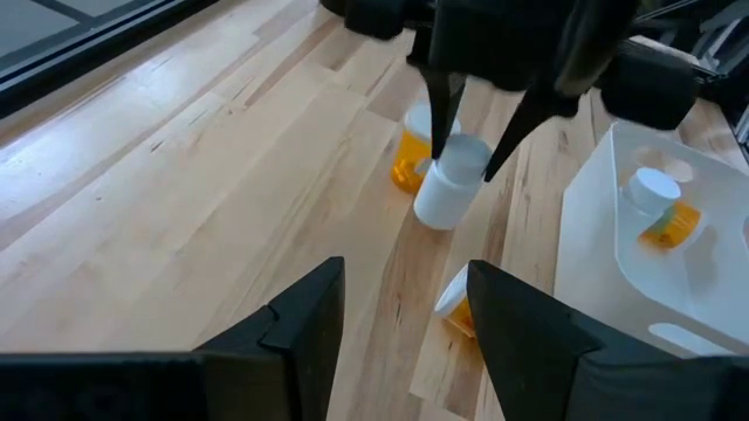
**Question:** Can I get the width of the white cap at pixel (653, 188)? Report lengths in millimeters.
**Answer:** roughly 38 mm

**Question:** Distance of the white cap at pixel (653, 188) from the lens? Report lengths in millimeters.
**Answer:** It's about 301 mm away.

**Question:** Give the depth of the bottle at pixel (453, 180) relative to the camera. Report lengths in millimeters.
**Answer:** That's 265 mm.

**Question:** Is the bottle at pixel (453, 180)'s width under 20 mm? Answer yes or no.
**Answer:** no

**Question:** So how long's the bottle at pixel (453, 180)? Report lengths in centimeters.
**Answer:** I'd put the bottle at pixel (453, 180) at 7.4 cm.

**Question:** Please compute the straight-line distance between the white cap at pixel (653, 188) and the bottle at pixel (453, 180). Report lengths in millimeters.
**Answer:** Around 172 mm.

